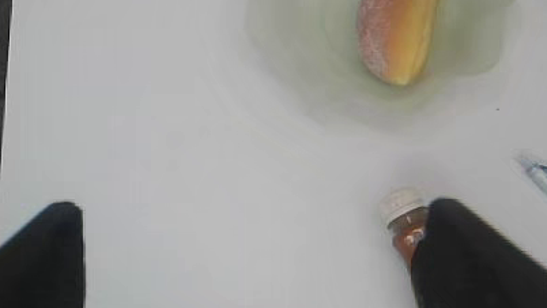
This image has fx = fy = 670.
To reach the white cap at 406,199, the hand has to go right.
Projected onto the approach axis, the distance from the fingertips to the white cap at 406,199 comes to 12.8 inches.
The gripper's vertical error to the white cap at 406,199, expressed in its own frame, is 7.5 inches down.
